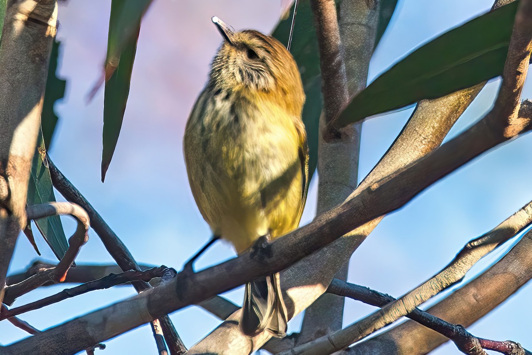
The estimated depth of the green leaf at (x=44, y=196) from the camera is 211 mm.
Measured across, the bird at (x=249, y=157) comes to 38 mm.
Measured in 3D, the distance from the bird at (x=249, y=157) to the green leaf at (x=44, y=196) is 59 mm.
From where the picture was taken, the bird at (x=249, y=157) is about 225 mm away.
